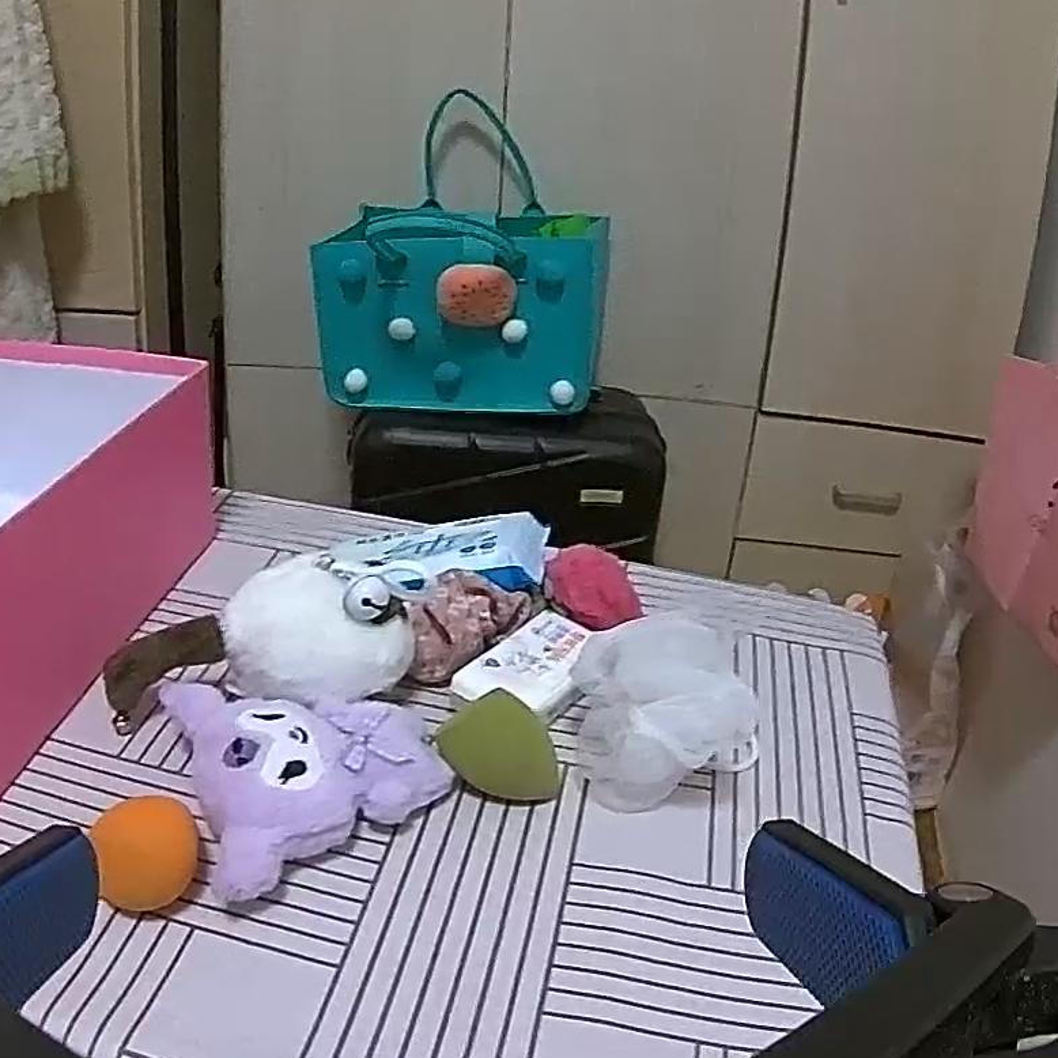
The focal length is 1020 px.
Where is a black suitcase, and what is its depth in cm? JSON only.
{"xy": [586, 476], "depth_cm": 107.7}
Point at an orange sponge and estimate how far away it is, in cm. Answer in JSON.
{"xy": [148, 838], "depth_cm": 33.8}
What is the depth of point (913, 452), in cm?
122.9
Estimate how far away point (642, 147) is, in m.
1.08
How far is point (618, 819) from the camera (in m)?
0.40
